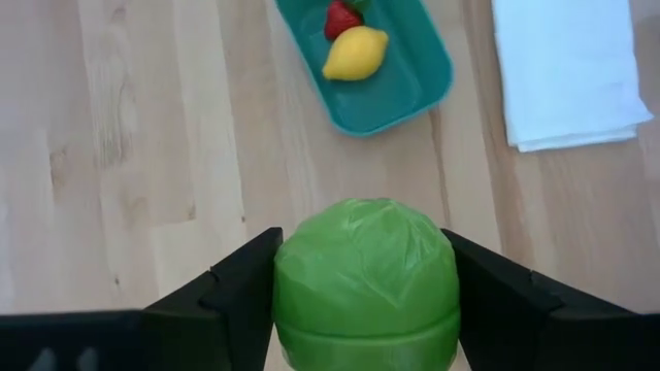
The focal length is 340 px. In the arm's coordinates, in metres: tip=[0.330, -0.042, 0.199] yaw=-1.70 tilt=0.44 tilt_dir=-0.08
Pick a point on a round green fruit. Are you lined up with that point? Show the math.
Round green fruit: pixel (367, 278)
Going straight down, the gripper lands at: (363, 247)
Gap right in the image ≈ -0.001 m
Gap up in the image ≈ -0.004 m
Image right, in the arm's axes = (cos(yaw), sin(yaw)) = (cos(-1.70), sin(-1.70)) = (-0.129, -0.992)
Image up, in the arm's axes = (-sin(yaw), cos(yaw)) = (0.992, -0.129)
Move = gap right × image right + gap up × image up = -0.001 × (-0.129, -0.992) + (-0.004) × (0.992, -0.129) = (-0.004, 0.002) m
Target = tip + move = (0.330, -0.042) + (-0.004, 0.002) = (0.326, -0.040) m
Distance to move = √((-0.004)² + 0.002²) = 0.004 m
Lined up (within 0.02 m)? 0.004 < 0.02, so yes
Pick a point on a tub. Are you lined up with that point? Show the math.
Tub: pixel (414, 93)
Going straight down, the gripper lands at: (363, 247)
Gap right in the image ≈ 0.060 m
Gap up in the image ≈ 0.125 m
Image right, in the arm's axes = (cos(yaw), sin(yaw)) = (cos(-1.70), sin(-1.70)) = (-0.129, -0.992)
Image up, in the arm's axes = (-sin(yaw), cos(yaw)) = (0.992, -0.129)
Move = gap right × image right + gap up × image up = 0.060 × (-0.129, -0.992) + 0.125 × (0.992, -0.129) = (0.116, -0.076) m
Target = tip + move = (0.330, -0.042) + (0.116, -0.076) = (0.446, -0.118) m
Distance to move = √(0.116² + (-0.076)²) = 0.139 m
Lined up (within 0.02 m)? 0.139 ≥ 0.02, so no
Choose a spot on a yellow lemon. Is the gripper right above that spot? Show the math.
Yellow lemon: pixel (355, 55)
Going straight down, the gripper lands at: (363, 247)
Gap right in the image ≈ 0.005 m (measured parallel to the ground, though from here the point appears left of the landing spot)
Gap up in the image ≈ 0.145 m
Image right, in the arm's axes = (cos(yaw), sin(yaw)) = (cos(-1.70), sin(-1.70)) = (-0.129, -0.992)
Image up, in the arm's axes = (-sin(yaw), cos(yaw)) = (0.992, -0.129)
Move = gap right × image right + gap up × image up = 0.005 × (-0.129, -0.992) + 0.145 × (0.992, -0.129) = (0.143, -0.024) m
Target = tip + move = (0.330, -0.042) + (0.143, -0.024) = (0.473, -0.066) m
Distance to move = √(0.143² + (-0.024)²) = 0.145 m
Lined up (within 0.02 m)? 0.145 ≥ 0.02, so no
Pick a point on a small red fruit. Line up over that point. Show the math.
Small red fruit: pixel (340, 19)
Going straight down, the gripper lands at: (363, 247)
Gap right in the image ≈ -0.007 m
Gap up in the image ≈ 0.183 m
Image right, in the arm's axes = (cos(yaw), sin(yaw)) = (cos(-1.70), sin(-1.70)) = (-0.129, -0.992)
Image up, in the arm's axes = (-sin(yaw), cos(yaw)) = (0.992, -0.129)
Move = gap right × image right + gap up × image up = -0.007 × (-0.129, -0.992) + 0.183 × (0.992, -0.129) = (0.182, -0.017) m
Target = tip + move = (0.330, -0.042) + (0.182, -0.017) = (0.512, -0.059) m
Distance to move = √(0.182² + (-0.017)²) = 0.183 m
Already lined up (within 0.02 m)? 0.183 ≥ 0.02, so no
